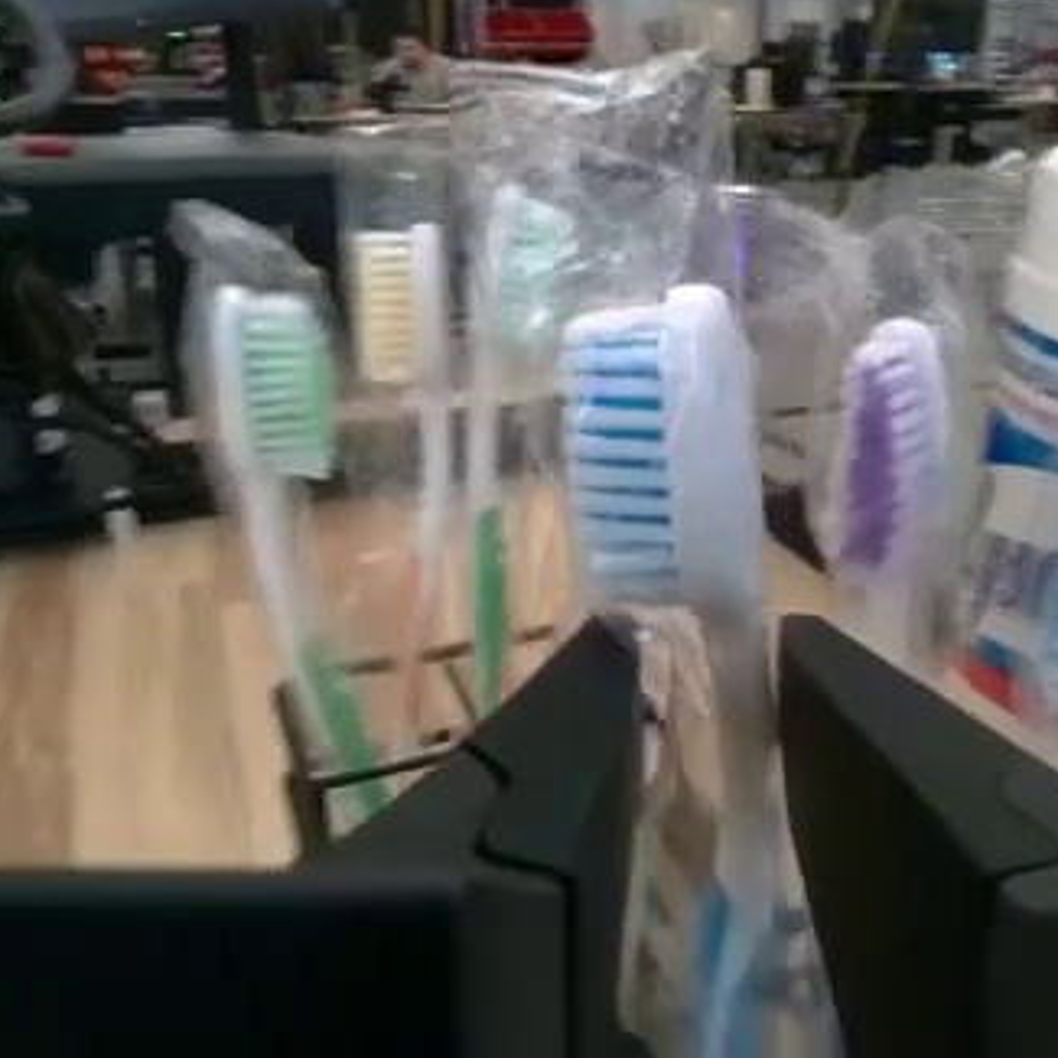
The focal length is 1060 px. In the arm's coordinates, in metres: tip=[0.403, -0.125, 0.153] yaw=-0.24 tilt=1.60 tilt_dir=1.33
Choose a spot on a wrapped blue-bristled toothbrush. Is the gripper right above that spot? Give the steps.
Wrapped blue-bristled toothbrush: pixel (655, 473)
Spot straight below the gripper: below the image
Error right in the image: about -0.007 m
Error up in the image: about -0.010 m, ignoring height (the point only appears above the landing spot because of the viewpoint)
Image right, in the arm's axes = (cos(yaw), sin(yaw)) = (cos(-0.24), sin(-0.24)) = (0.971, -0.238)
Image up, in the arm's axes = (-sin(yaw), cos(yaw)) = (0.238, 0.971)
Move = error right * image right + error up * image up = -0.007 * (0.971, -0.238) + (-0.010) * (0.238, 0.971) = (-0.009, -0.008) m
New position = tip + move = (0.403, -0.125) + (-0.009, -0.008) = (0.394, -0.133) m
Length of the move = sqrt((-0.009)^2 + (-0.008)^2) = 0.012 m
Lined up (within 0.02 m)? 0.012 < 0.02, so yes
